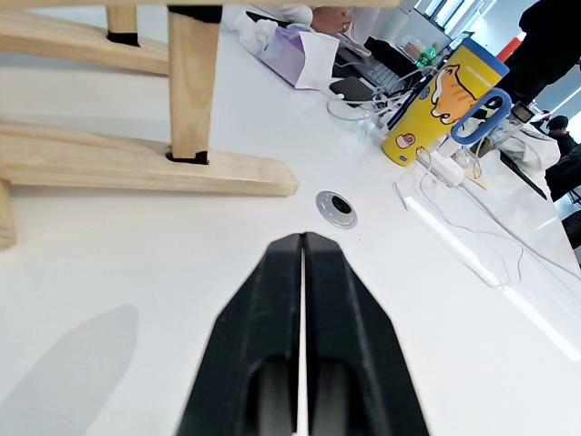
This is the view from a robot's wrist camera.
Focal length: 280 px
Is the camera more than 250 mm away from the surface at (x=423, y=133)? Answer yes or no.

Yes

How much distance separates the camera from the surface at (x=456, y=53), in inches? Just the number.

16.9

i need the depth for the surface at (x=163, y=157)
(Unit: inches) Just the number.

8.2

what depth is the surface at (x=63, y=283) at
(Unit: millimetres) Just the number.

152

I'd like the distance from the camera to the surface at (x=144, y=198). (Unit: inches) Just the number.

8.5

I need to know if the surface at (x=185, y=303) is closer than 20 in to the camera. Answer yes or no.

Yes

